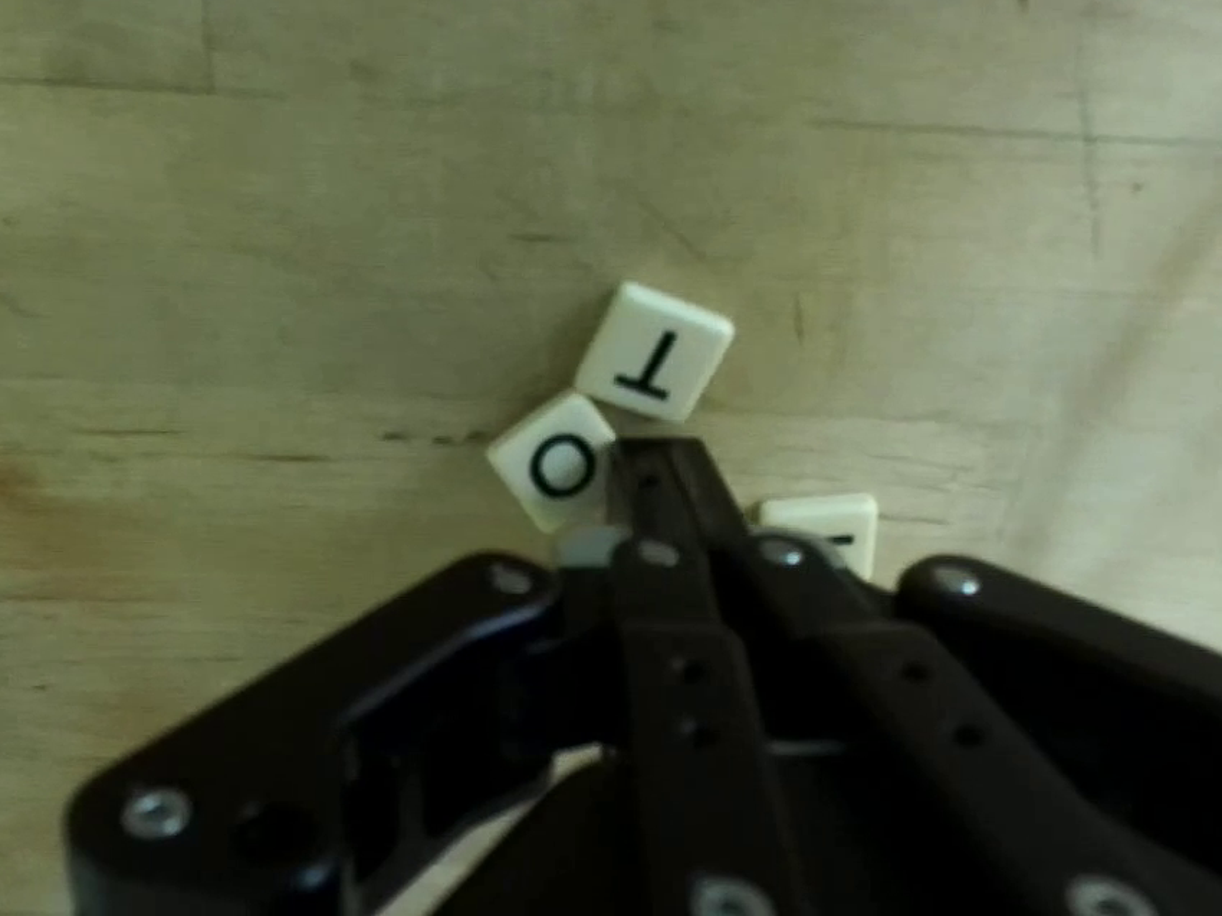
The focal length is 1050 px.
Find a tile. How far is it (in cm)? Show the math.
Location: (662, 338)
Edges: (597, 332), (711, 376)
Size in the image = √((711 − 597)² + (376 − 332)²) = 122 px
True size ≈ 1.9 cm
Depth = focal length × true size ÷ size in the image = 1050 × 1.9 ÷ 122 = 16.4 cm
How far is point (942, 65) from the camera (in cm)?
14.1
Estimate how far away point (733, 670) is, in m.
0.097
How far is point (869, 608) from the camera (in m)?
0.114
